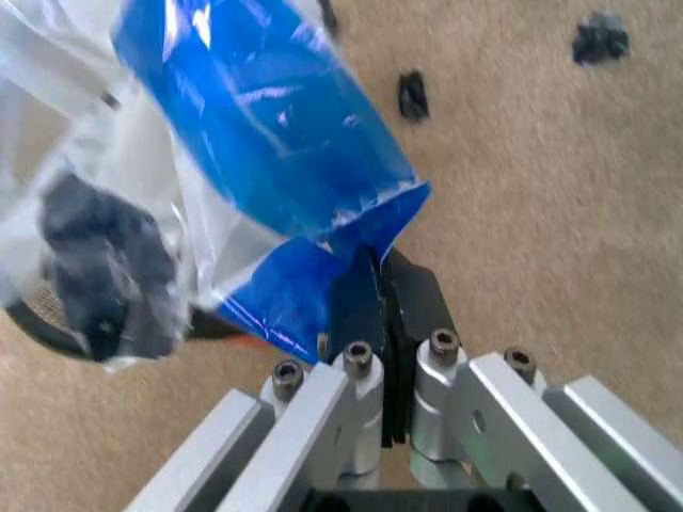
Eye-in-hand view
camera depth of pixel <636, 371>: 336 mm
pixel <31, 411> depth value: 480 mm
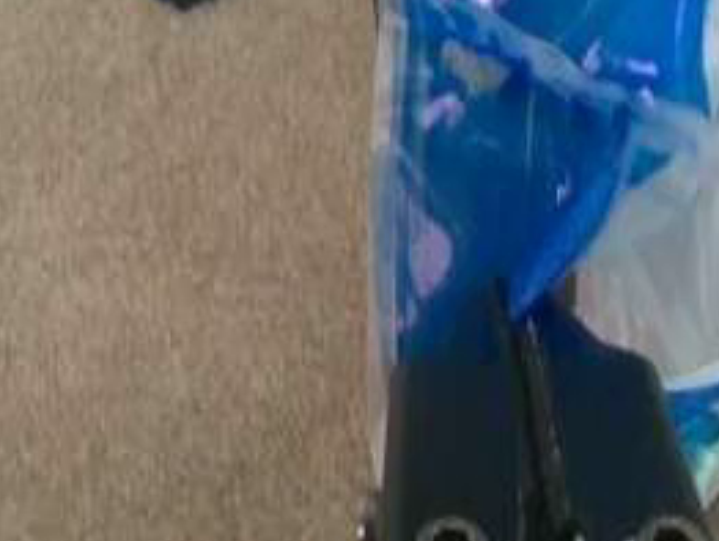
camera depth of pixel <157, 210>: 487 mm
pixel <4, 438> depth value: 437 mm
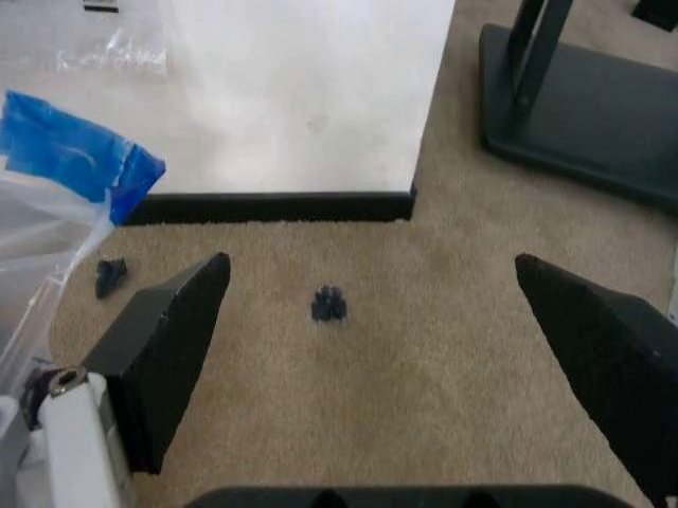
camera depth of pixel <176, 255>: 572 mm
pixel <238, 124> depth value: 512 mm
